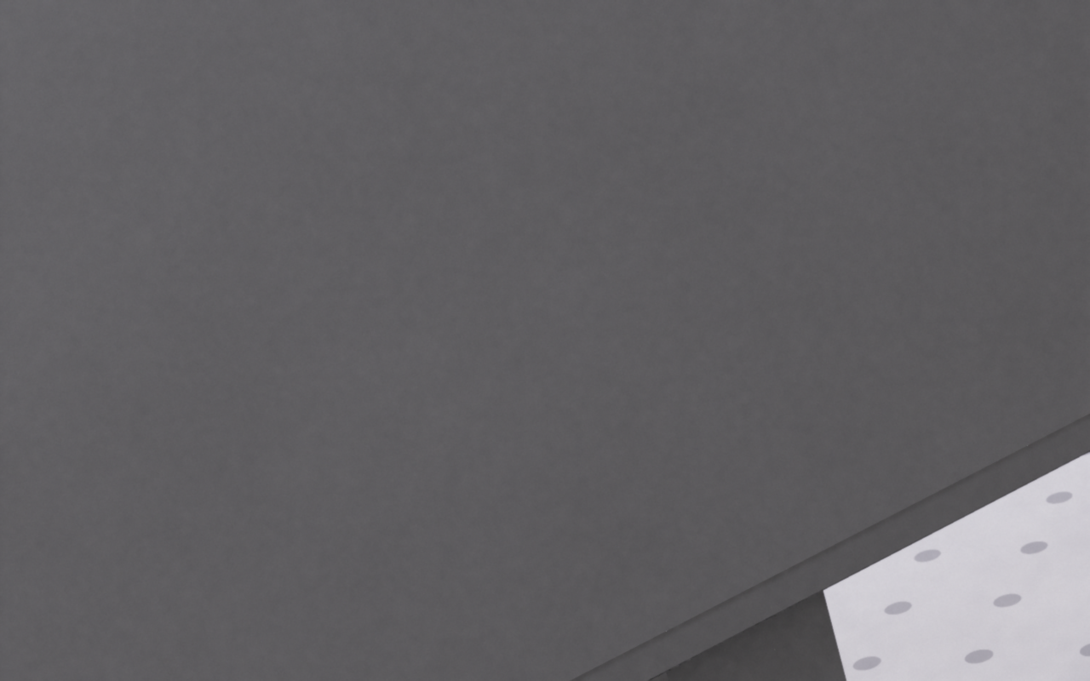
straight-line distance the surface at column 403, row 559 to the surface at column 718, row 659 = 11.4 cm.
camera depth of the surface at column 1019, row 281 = 96.8 cm.
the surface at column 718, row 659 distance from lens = 94.9 cm.
